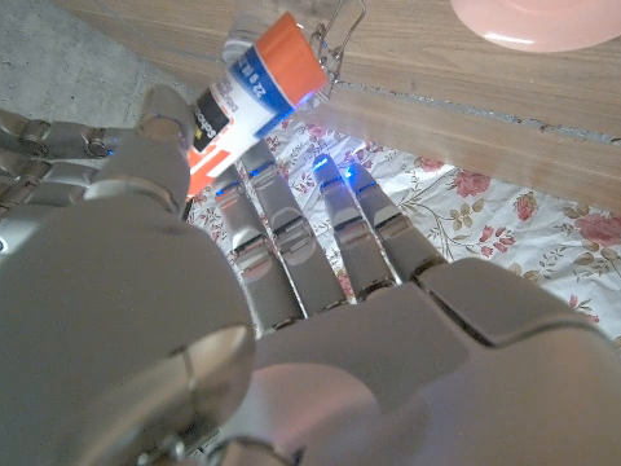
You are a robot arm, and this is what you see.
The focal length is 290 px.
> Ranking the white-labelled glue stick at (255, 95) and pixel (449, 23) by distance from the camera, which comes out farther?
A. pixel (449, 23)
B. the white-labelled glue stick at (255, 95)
A
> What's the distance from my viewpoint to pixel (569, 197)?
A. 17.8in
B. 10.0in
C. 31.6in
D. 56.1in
A
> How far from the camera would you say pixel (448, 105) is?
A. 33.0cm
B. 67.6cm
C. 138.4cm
A
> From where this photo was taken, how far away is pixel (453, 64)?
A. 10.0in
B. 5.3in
A
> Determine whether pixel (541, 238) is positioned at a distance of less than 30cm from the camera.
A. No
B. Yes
A
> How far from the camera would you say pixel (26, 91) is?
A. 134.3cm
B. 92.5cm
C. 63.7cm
C
